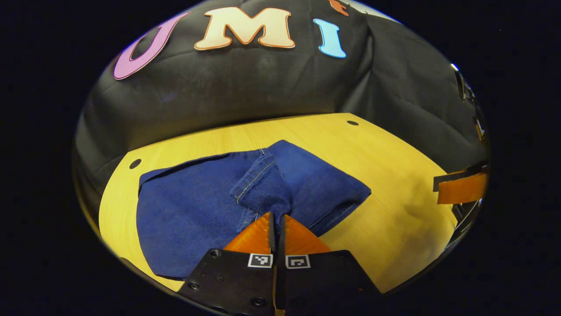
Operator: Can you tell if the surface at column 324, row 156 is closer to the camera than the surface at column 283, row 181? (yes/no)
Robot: no
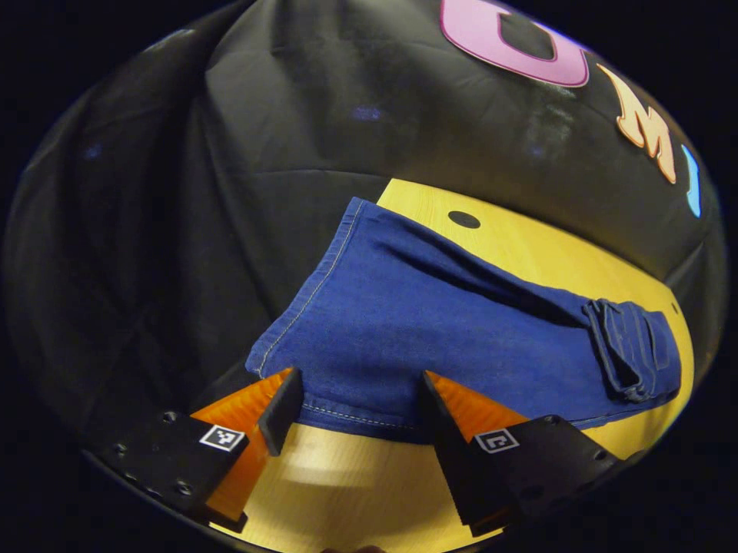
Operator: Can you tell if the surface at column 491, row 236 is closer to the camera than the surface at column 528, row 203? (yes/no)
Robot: yes
